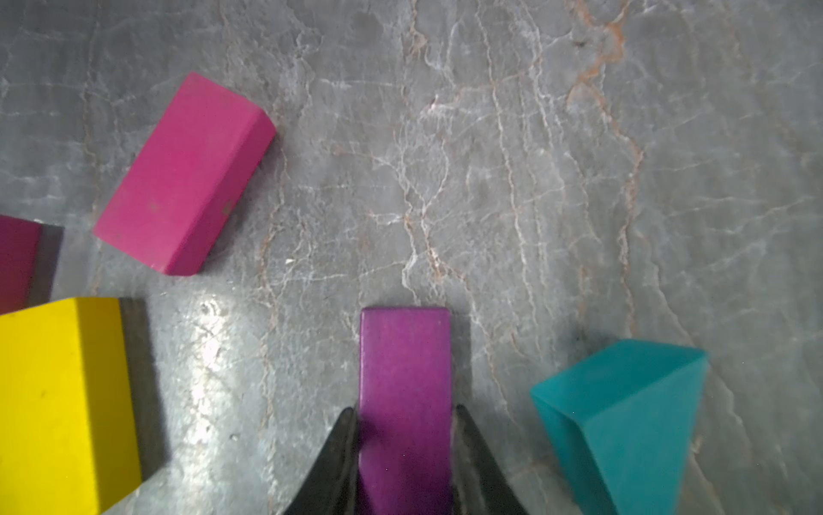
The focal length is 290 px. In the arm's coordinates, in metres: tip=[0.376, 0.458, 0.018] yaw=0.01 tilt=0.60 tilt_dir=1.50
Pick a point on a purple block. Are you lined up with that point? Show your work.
Purple block: at (404, 352)
Going straight down, the gripper lands at: (404, 421)
Offset right in the picture ≈ 0.000 m
Offset up in the picture ≈ 0.022 m
Picture right, in the arm's axes = (cos(yaw), sin(yaw)) = (cos(0.01), sin(0.01)) = (1.000, 0.010)
Picture up, in the arm's axes = (-sin(yaw), cos(yaw)) = (-0.010, 1.000)
Move = offset right × picture right + offset up × picture up = 0.000 × (1.000, 0.010) + 0.022 × (-0.010, 1.000) = (0.000, 0.022) m
Target = tip + move = (0.376, 0.458) + (0.000, 0.022) = (0.376, 0.480) m
Length of the move = √(0.000² + 0.022²) = 0.022 m
Lined up (within 0.02 m)? 0.022 ≥ 0.02, so no
